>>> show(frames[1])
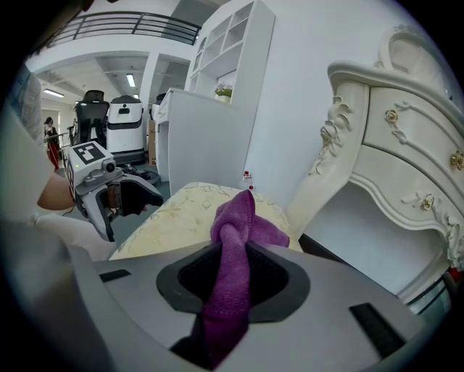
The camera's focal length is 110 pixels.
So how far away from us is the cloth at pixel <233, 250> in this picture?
About 9.3 cm
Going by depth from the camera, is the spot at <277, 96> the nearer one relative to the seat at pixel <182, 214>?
No
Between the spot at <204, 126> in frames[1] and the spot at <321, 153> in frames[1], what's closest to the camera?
The spot at <321, 153> in frames[1]
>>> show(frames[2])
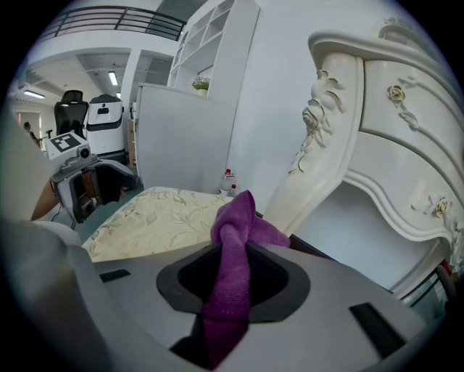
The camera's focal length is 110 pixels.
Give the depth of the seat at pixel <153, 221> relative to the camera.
About 12.5 cm
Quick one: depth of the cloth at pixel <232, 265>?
About 8.3 cm
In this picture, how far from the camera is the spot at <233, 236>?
About 10.4 cm
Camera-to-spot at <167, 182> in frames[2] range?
About 57.9 cm
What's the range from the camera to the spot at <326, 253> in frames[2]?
About 46.4 cm
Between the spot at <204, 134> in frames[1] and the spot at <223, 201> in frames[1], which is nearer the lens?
The spot at <223, 201> in frames[1]
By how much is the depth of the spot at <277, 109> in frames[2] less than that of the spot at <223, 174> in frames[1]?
30.6 cm
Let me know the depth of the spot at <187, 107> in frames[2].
About 47.4 cm
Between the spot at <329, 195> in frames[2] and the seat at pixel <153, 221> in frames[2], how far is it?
About 64.6 cm
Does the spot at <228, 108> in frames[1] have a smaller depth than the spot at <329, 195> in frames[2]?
No
